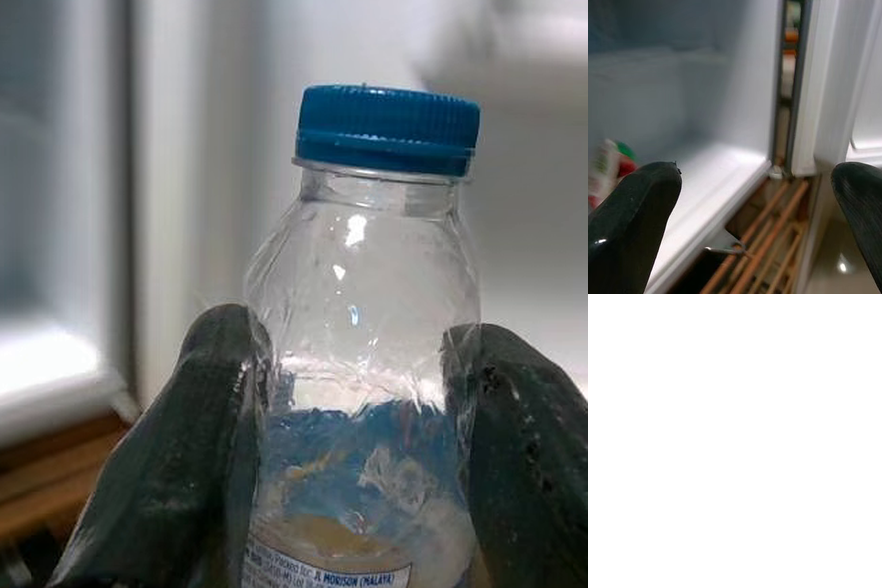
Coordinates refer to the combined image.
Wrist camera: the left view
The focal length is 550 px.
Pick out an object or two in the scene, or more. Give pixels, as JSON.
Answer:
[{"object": "clear water bottle", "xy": [367, 380]}]

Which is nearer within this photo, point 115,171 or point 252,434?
point 252,434

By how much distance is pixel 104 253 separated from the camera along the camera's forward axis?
401 millimetres

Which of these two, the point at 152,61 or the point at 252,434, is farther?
the point at 152,61

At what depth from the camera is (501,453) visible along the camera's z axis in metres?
0.075

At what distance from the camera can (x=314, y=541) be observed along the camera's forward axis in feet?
0.291

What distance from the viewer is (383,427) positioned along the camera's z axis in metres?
0.086

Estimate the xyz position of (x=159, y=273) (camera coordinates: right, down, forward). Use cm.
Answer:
(-8.6, -1.4, 35.5)

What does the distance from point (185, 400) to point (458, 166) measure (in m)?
0.051

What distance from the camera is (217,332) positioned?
0.093 metres

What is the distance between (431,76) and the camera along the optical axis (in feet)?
0.928

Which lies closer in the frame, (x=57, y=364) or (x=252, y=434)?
(x=252, y=434)

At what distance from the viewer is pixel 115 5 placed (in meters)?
0.330

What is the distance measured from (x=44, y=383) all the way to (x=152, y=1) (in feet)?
0.901

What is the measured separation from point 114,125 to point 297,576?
33.3 centimetres

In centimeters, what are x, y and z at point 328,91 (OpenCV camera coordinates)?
(0.5, -3.0, 8.0)

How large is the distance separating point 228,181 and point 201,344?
0.791ft

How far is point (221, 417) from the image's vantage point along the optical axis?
2.61 inches
